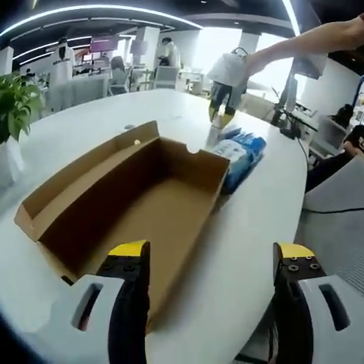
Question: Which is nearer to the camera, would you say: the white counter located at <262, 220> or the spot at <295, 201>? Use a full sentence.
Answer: In this photo, of the white counter located at <262, 220> and the spot at <295, 201>, the one closer to the camera is the white counter located at <262, 220>.

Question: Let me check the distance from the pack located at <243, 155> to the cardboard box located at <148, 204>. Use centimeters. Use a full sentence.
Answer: Going straight from the pack located at <243, 155> to the cardboard box located at <148, 204> covers 23 cm.

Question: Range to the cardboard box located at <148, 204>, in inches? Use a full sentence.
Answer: The cardboard box located at <148, 204> sits 12 in from the camera.

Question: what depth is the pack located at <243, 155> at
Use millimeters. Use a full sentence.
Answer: The pack located at <243, 155> lies at roughly 341 mm from the camera.

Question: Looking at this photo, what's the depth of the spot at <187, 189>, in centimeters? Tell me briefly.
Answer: The spot at <187, 189> is at a depth of 33 cm.

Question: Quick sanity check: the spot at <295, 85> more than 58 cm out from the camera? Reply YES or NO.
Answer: YES.

